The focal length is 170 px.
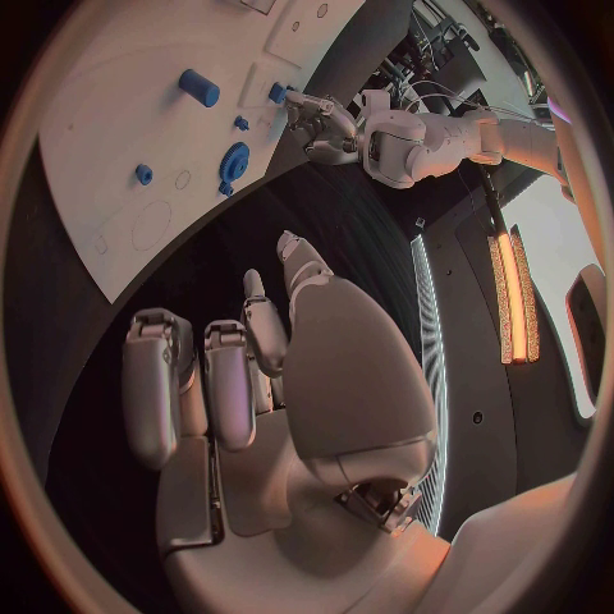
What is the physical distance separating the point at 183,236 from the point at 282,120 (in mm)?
273

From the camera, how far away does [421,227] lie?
7.022ft

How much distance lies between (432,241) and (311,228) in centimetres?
203.8

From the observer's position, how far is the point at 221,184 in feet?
0.879

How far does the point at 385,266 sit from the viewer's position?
1393mm

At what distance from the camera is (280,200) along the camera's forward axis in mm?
794

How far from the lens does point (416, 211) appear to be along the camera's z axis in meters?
2.050

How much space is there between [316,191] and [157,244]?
3.540 ft

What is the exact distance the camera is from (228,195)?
284 mm

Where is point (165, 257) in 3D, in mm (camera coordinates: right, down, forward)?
(-257, -73, 264)

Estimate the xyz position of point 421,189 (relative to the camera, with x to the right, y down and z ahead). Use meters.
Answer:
(1.664, -1.288, 1.853)

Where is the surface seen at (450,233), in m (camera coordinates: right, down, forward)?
(1.905, -0.740, 1.643)

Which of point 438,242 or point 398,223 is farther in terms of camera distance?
point 398,223

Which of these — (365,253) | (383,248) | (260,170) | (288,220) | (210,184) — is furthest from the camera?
(383,248)

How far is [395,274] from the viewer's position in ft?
4.915

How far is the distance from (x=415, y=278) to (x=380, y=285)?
1096 mm

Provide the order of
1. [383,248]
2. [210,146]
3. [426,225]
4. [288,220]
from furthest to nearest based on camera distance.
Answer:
[426,225]
[383,248]
[288,220]
[210,146]

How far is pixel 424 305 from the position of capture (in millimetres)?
1602

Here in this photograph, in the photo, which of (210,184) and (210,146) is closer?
(210,146)

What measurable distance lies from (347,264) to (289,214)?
430mm

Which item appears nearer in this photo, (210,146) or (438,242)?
(210,146)

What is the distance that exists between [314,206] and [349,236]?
32.9cm

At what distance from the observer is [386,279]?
132.7cm
